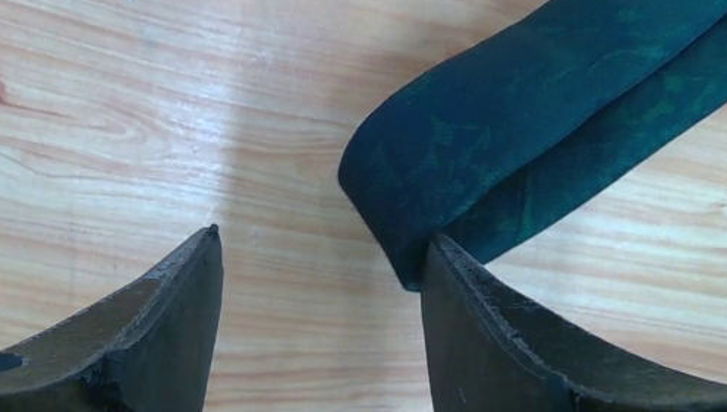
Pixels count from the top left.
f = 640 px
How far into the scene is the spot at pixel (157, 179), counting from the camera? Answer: approx. 176mm
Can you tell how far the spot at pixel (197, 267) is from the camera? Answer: approx. 116mm
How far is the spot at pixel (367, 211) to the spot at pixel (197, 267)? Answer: approx. 59mm
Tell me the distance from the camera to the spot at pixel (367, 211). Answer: approx. 165mm
